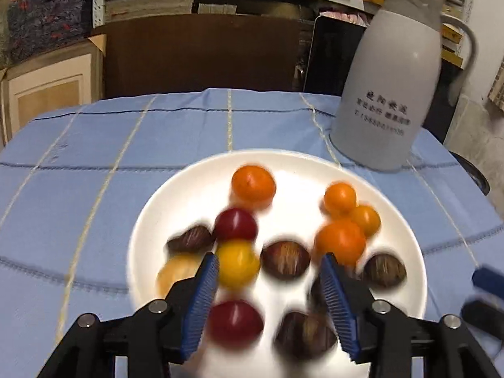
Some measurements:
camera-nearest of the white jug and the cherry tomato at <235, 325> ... the cherry tomato
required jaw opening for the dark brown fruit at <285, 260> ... 3.8 centimeters
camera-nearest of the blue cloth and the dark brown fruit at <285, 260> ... the dark brown fruit
